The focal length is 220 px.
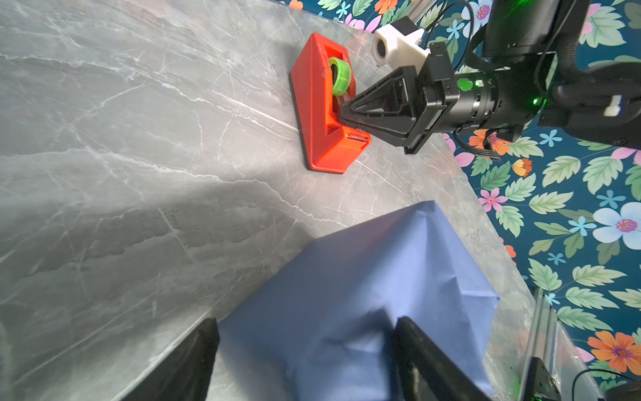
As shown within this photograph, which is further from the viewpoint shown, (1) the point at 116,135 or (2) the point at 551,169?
(2) the point at 551,169

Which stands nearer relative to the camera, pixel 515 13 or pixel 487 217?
pixel 515 13

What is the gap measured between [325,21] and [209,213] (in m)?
0.446

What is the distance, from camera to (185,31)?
0.260 m

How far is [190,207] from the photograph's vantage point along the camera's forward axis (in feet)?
0.647

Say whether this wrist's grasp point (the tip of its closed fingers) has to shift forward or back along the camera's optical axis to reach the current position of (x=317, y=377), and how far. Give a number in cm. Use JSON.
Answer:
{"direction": "back", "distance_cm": 1.9}

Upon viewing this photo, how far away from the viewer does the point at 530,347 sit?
0.428 meters

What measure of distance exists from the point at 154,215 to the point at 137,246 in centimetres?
2.5

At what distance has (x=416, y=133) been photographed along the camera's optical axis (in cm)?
24.1

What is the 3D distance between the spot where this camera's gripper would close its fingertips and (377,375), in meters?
0.031

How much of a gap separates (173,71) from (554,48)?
14.53 inches

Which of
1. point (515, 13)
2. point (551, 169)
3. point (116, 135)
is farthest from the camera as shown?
point (551, 169)

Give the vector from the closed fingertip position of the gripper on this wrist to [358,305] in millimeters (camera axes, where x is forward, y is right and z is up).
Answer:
(-2, 22, 11)

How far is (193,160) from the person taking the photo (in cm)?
21.3

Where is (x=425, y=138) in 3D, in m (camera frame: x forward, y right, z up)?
(0.252, 0.133, 0.068)

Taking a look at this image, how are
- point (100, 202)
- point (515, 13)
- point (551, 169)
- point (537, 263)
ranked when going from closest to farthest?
point (100, 202), point (515, 13), point (551, 169), point (537, 263)

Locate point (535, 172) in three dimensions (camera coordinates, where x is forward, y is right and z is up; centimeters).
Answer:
(51.7, 52.9, 6.4)

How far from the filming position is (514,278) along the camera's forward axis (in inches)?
19.97

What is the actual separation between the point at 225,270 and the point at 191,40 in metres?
0.250

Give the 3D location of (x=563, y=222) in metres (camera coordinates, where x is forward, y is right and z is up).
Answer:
(0.504, 0.580, -0.042)

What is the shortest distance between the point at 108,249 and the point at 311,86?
0.832 feet

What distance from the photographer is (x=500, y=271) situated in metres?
0.477

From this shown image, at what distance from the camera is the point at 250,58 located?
302 millimetres

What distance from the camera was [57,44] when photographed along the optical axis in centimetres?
18.7

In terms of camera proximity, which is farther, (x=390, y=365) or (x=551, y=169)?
(x=551, y=169)

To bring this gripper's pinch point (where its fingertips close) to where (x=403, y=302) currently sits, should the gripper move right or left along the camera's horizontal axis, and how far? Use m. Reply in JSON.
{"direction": "right", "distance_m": 0.043}

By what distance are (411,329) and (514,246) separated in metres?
0.704
